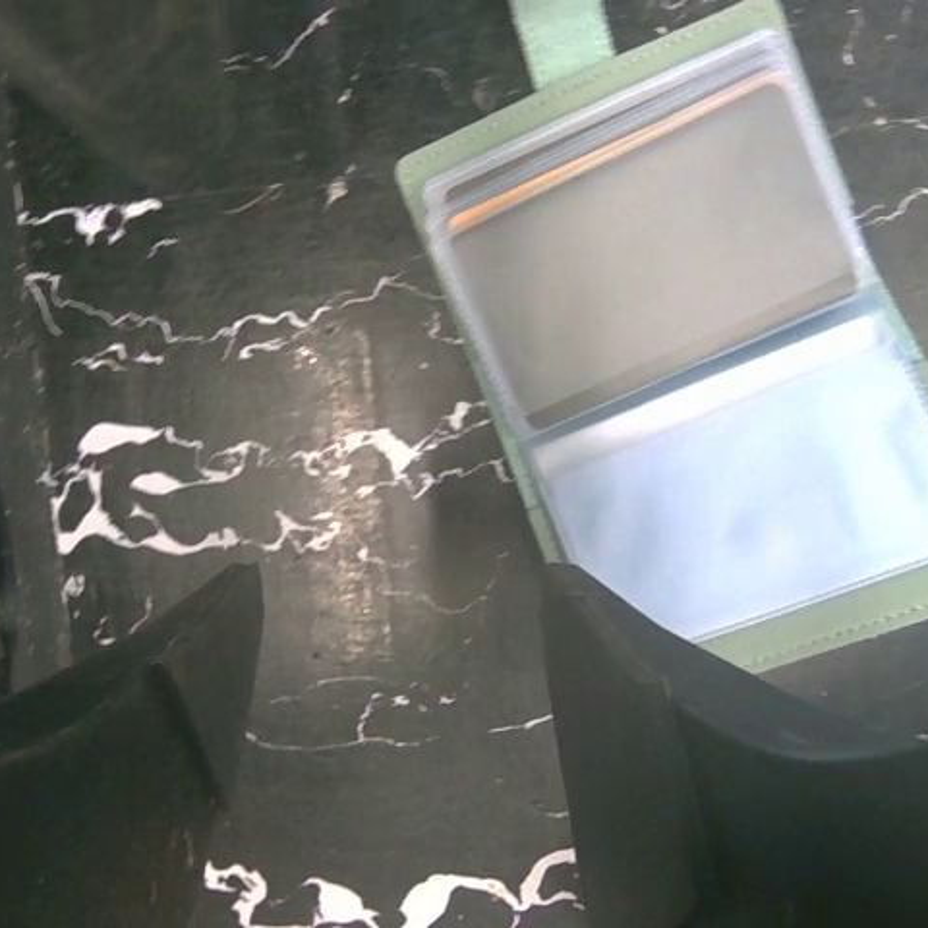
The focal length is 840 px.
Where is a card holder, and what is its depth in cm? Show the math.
Position in the image: (749, 478)
Edge pixels: (573, 79), (823, 649)
Size in the image = √((823 - 573)² + (649 - 79)²) = 622 px
True size ≈ 15.6 cm
Depth = focal length · true size / size in the image = 840 · 15.6 / 622 = 21.1 cm
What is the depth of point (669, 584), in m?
0.21
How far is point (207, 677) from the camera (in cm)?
10.9
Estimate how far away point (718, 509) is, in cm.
21.0
